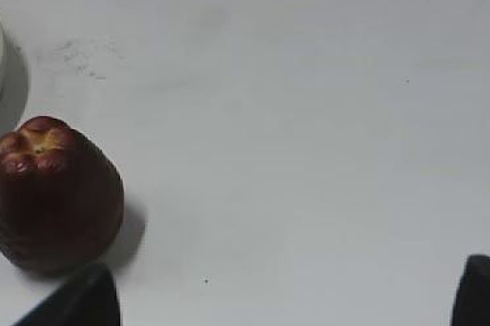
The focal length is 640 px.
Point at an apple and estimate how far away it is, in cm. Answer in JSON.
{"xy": [52, 198], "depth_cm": 31.8}
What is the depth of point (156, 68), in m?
0.457
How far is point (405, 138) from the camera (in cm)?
41.2
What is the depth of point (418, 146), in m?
0.408
